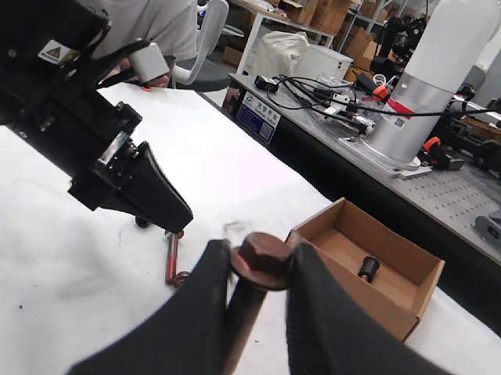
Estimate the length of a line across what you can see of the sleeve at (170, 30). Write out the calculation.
True span ≈ 12.3 cm
Endpoints: (149, 30), (196, 30)
Span in the image = 196 − 149 = 47 px
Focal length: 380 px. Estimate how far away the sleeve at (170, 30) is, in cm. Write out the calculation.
Distance from the camera = focal length × true span / span in the image = 380 × 12.3 / 47 = 99.4 cm
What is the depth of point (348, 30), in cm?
354.1
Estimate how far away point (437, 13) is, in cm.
60.4
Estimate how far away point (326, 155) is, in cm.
68.5
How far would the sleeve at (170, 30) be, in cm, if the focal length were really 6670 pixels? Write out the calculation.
Distance from the camera = focal length × true span / span in the image = 6670 × 12.3 / 47 = 1745.6 cm
